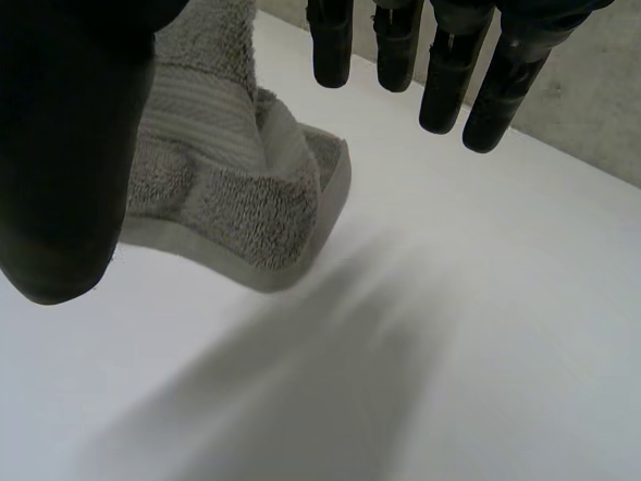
Straight-line distance, the surface at column 354, row 354 to the tabletop at column 458, row 366: 8.3 cm.
Straight-line distance, the surface at column 590, row 334 to the surface at column 167, row 297: 35.9 cm.
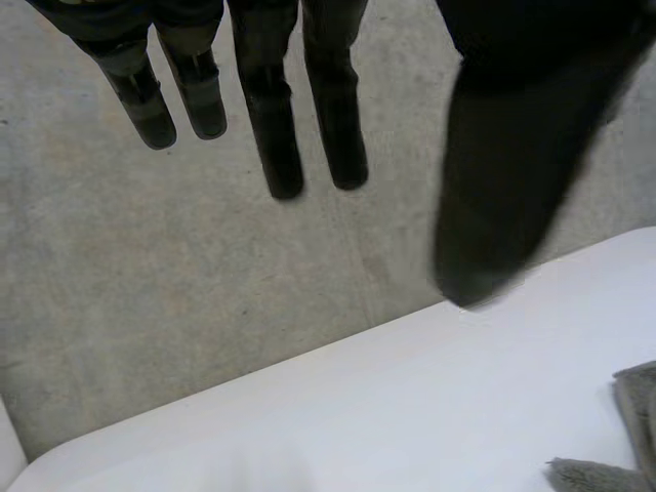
Straight-line distance, the table at column 306, row 429 to the surface at column 73, row 171: 49.1 cm.
Straight-line distance, the surface at column 387, row 122 to the surface at column 330, row 396: 46.6 cm.
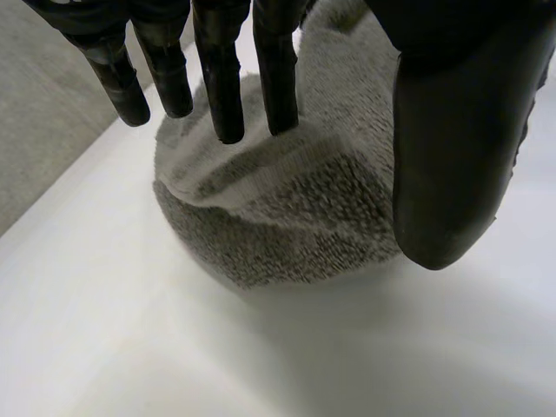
Straight-line distance, the surface at column 45, row 25 to the surface at column 263, row 391: 72.9 cm.
Straight-line distance, the surface at column 142, row 378 to the surface at column 23, row 117: 58.2 cm.
